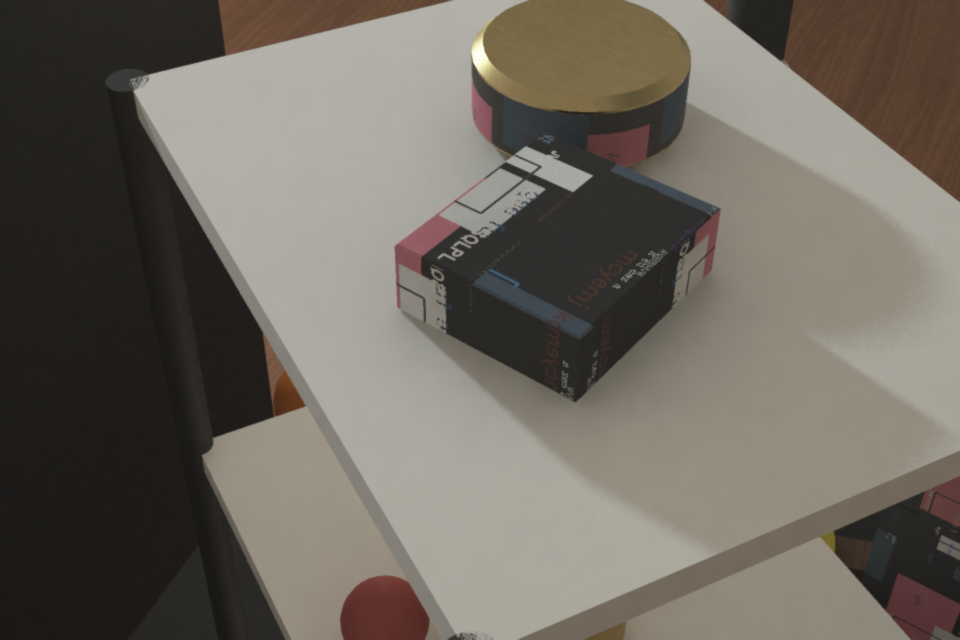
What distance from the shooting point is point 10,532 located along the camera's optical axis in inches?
49.19

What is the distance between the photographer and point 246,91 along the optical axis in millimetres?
574

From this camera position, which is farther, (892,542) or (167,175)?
(167,175)

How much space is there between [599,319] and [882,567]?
476 millimetres

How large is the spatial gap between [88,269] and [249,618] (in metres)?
0.452

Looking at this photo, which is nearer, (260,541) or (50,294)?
(260,541)

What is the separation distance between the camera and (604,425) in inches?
16.99

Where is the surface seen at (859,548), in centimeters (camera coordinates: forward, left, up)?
(94.2, -25.8, -15.5)

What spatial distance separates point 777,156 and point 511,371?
0.529ft

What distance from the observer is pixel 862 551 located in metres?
0.940

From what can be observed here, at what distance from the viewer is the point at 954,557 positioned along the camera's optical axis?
79.0 centimetres

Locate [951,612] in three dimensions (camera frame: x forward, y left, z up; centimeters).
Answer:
(81.6, -27.7, -17.2)

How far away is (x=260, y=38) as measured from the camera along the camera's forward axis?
108.31 inches

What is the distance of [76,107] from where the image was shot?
117.0 centimetres

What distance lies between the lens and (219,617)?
32.01 inches

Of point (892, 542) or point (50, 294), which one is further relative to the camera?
point (50, 294)

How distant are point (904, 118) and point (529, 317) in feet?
7.490
